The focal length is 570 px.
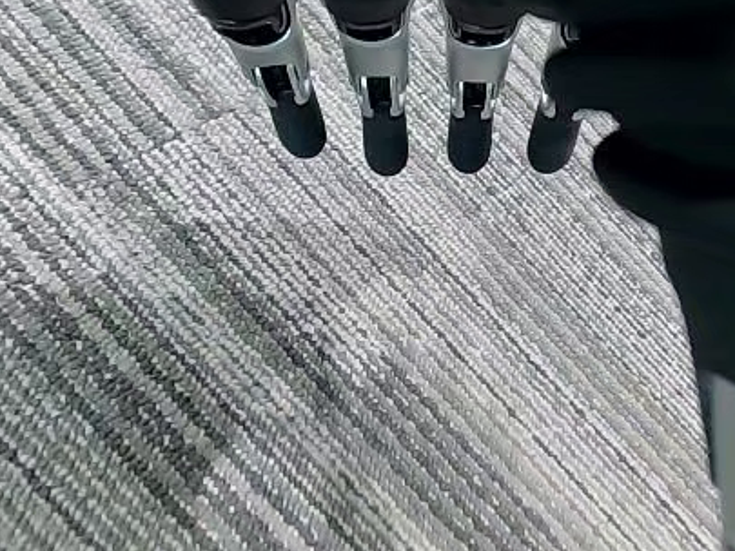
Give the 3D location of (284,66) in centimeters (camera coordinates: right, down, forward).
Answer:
(-2.0, -5.1, 14.2)

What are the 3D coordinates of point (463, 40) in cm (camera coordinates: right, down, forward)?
(2.4, -5.9, 14.2)

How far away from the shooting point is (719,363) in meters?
0.062

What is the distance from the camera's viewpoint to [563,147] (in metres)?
0.181

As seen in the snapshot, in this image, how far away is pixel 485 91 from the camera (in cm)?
15.9

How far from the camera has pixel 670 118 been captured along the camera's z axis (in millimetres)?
54

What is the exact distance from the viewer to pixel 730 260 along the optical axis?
5.5cm

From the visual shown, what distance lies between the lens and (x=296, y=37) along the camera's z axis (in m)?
0.135

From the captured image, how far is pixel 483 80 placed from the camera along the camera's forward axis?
155 millimetres

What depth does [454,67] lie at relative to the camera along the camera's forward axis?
154mm

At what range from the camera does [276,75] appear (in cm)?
14.4
